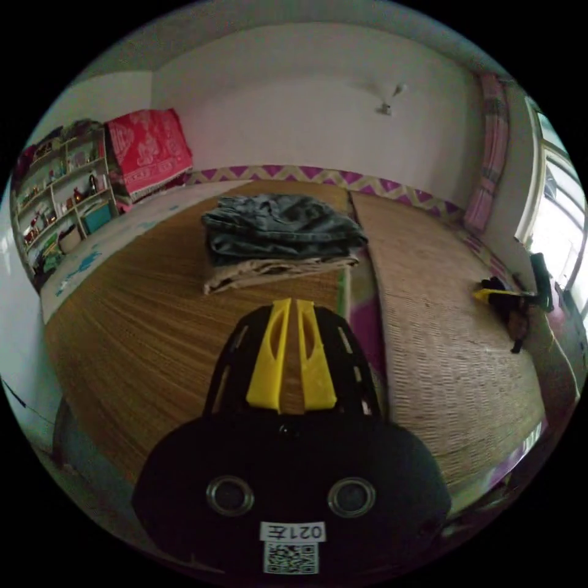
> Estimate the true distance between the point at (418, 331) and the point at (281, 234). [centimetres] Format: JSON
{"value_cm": 40.3}
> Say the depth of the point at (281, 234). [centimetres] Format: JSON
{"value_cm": 41.1}
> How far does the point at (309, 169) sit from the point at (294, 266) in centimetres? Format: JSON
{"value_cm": 162.6}
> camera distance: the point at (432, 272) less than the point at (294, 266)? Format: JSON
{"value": false}
